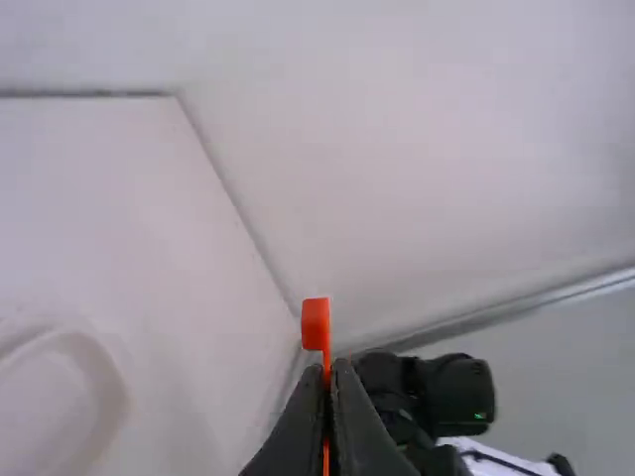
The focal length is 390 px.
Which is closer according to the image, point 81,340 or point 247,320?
point 81,340

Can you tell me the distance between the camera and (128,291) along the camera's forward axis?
1.847 ft

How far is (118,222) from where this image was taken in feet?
1.955

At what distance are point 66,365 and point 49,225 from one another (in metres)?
0.177

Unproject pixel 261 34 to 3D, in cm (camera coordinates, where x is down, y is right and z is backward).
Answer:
(-43.9, -13.7, -81.3)

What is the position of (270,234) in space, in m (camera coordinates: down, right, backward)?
(-0.018, -0.141, -0.982)

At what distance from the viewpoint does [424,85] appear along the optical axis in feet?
2.638

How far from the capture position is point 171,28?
24.07 inches

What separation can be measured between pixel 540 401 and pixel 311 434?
114.1 cm

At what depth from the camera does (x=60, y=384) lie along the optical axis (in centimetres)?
42.5

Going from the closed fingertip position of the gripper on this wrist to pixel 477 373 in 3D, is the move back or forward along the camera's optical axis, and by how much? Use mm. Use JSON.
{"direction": "forward", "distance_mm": 251}

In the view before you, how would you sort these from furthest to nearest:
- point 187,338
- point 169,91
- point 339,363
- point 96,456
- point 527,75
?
1. point 169,91
2. point 527,75
3. point 187,338
4. point 96,456
5. point 339,363

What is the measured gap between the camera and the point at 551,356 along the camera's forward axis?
94.2cm

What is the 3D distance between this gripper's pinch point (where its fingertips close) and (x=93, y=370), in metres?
0.464

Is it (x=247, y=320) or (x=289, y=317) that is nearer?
(x=247, y=320)

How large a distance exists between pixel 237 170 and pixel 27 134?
47.1 cm

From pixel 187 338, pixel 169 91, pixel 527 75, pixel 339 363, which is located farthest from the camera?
pixel 169 91

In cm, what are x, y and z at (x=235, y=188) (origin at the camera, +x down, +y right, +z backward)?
(-13.1, -22.3, -95.6)

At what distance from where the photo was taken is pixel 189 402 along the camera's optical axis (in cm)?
59.2

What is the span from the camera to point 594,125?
78.2cm

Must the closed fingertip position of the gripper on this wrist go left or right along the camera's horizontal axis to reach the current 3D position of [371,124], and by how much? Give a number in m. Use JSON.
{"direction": "right", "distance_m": 0.099}

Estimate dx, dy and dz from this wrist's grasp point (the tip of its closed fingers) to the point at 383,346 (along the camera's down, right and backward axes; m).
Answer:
(0.235, 0.147, -0.901)

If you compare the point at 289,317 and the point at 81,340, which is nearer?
the point at 81,340

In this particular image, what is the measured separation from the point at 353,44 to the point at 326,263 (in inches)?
19.79

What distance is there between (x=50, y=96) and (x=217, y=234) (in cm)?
38.5

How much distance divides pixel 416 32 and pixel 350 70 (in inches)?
5.84

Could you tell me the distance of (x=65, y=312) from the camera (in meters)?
0.464
